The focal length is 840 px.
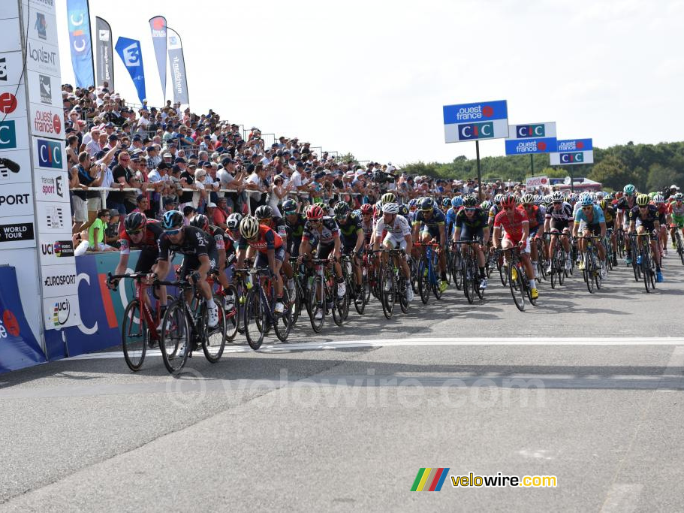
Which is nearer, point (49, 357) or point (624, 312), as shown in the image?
point (49, 357)

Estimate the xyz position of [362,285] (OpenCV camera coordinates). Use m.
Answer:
(0.36, 0.51, 14.89)

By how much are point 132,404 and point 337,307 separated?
6.17 m

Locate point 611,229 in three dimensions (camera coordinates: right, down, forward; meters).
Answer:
(7.68, -0.77, 23.65)

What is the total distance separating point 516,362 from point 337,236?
503 centimetres

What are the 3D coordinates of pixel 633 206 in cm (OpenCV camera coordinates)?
(667, -115, 1898)

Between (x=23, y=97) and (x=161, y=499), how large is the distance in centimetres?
831

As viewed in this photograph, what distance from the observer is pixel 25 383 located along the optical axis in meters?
9.66

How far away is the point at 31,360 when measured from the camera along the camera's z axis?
36.4 feet

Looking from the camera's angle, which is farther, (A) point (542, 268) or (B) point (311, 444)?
(A) point (542, 268)

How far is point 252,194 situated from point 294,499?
16.1 m

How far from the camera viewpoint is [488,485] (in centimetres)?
493

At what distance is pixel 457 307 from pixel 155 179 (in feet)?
21.4

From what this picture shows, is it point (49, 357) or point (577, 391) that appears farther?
point (49, 357)

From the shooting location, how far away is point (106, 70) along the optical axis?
33312 millimetres

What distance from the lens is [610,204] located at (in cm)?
2457

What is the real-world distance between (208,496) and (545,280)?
17.1 metres

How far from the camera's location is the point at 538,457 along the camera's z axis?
17.6ft

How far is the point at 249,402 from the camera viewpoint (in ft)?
24.6

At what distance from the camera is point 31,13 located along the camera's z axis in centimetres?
1178

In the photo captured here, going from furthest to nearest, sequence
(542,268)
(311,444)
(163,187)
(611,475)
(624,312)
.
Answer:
(542,268)
(163,187)
(624,312)
(311,444)
(611,475)

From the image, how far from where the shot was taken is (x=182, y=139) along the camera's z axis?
25.1 metres

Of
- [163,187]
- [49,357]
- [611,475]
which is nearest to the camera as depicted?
[611,475]
